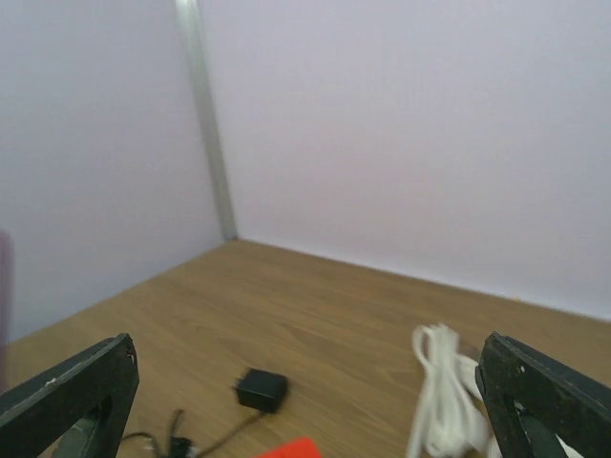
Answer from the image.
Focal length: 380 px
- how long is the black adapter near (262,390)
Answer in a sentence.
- It's 5.5 centimeters long.
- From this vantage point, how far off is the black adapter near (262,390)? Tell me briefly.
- 39.6 centimeters or so.
